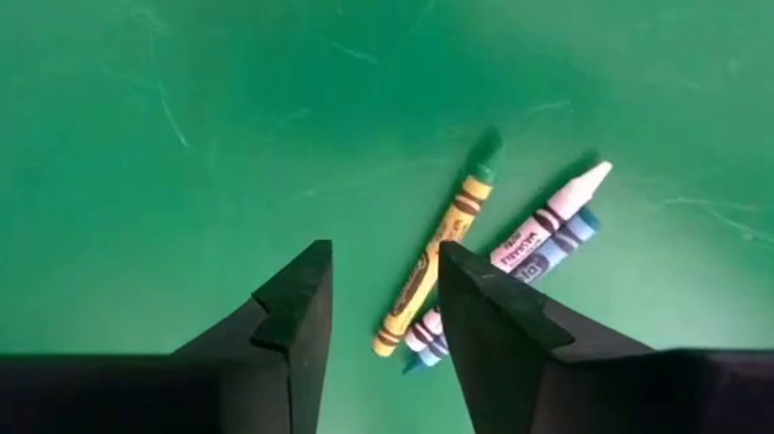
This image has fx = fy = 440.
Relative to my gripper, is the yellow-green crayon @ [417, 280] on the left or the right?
Right.
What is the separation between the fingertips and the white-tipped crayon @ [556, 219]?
6.1 centimeters.
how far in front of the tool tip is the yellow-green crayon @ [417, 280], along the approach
3.6 centimeters.
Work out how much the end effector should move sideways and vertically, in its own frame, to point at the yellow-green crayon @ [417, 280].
1.1 centimeters to the right, then 2.7 centimeters down.
